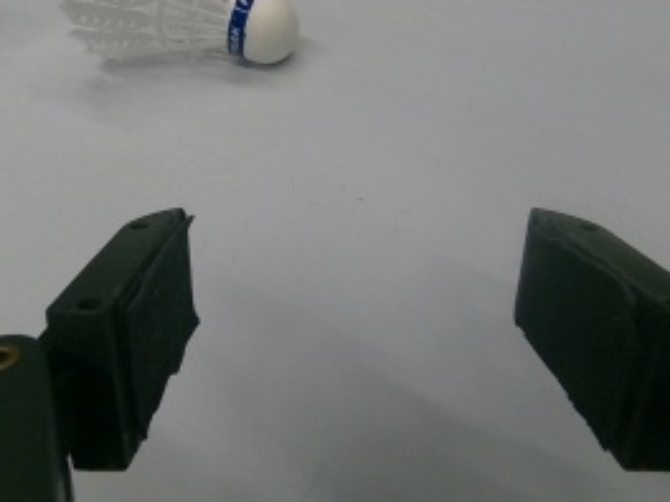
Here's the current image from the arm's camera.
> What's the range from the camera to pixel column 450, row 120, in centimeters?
18.5
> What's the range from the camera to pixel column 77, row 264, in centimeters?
15.8
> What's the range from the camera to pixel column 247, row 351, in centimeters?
13.8
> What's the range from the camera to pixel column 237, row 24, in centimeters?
19.4
